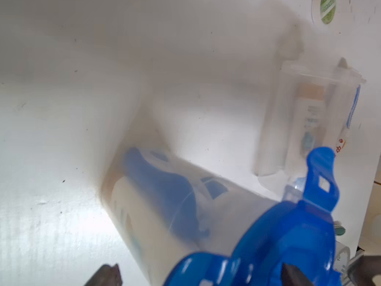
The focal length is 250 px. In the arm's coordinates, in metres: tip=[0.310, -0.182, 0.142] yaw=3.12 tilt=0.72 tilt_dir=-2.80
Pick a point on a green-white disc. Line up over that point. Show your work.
Green-white disc: pixel (326, 4)
Spot straight below the gripper: (198, 276)
Offset right in the image ≈ 0.300 m
Offset up in the image ≈ 0.154 m
Image right, in the arm's axes = (cos(yaw), sin(yaw)) = (cos(3.12), sin(3.12)) = (-1.000, 0.022)
Image up, in the arm's axes = (-sin(yaw), cos(yaw)) = (-0.022, -1.000)
Move = offset right × image right + offset up × image up = 0.300 × (-1.000, 0.022) + 0.154 × (-0.022, -1.000) = (-0.303, -0.147) m
Goal = tip + move = (0.310, -0.182) + (-0.303, -0.147) = (0.007, -0.329) m
Distance to move = √((-0.303)² + (-0.147)²) = 0.337 m
Lined up before the move (within 0.02 m)? 0.337 ≥ 0.02, so no
